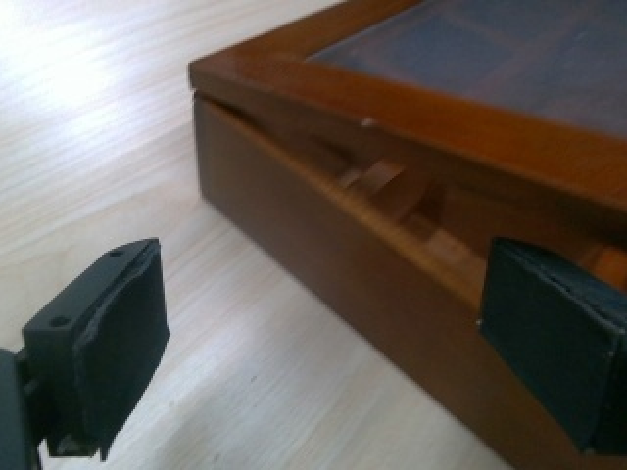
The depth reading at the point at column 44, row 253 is 0.150 m.
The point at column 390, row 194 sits 0.134 m from the camera.
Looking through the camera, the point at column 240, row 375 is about 0.137 m away.
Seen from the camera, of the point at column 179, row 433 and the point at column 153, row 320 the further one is the point at column 179, row 433.
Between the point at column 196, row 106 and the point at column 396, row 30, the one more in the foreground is the point at column 196, row 106.
